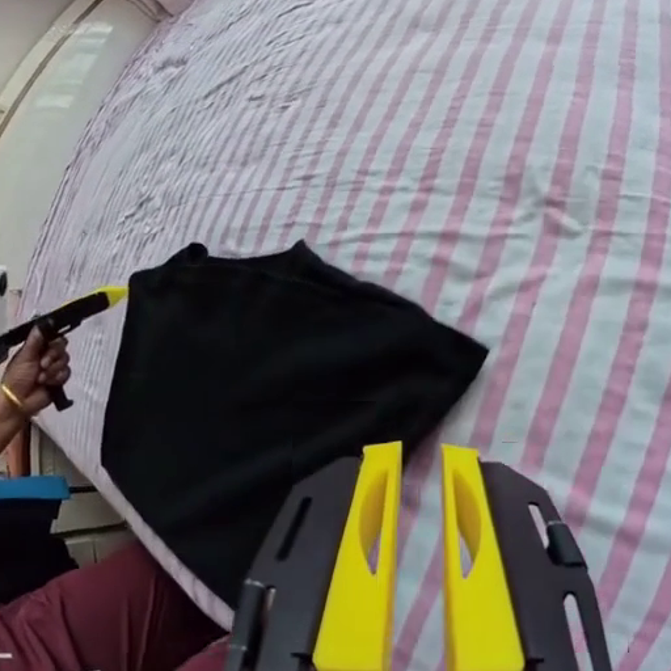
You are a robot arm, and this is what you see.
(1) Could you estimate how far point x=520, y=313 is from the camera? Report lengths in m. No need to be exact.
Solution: 0.24 meters
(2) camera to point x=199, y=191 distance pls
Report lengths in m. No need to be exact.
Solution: 0.58 meters
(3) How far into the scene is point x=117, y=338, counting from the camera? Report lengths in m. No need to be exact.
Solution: 0.67 meters
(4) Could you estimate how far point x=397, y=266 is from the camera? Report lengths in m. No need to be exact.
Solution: 0.31 meters
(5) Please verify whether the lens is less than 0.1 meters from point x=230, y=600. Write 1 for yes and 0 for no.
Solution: 0
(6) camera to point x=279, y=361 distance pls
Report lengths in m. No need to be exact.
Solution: 0.35 meters
